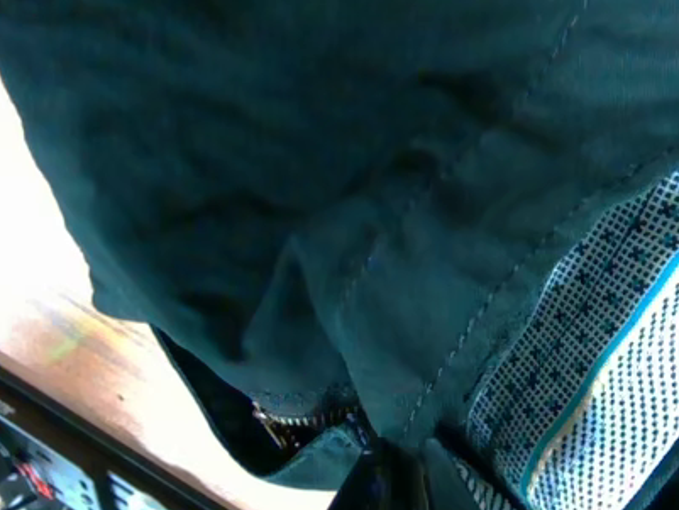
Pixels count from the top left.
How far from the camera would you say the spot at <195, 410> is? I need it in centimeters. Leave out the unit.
29.0
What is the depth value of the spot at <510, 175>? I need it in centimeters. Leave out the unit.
10.8
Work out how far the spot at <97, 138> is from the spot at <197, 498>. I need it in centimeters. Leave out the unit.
24.7
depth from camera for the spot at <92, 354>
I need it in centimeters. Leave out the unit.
32.1
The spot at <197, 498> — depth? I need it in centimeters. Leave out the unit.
32.8
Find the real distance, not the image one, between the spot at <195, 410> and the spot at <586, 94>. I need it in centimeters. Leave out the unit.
25.0
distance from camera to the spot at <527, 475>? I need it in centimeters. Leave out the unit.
10.6
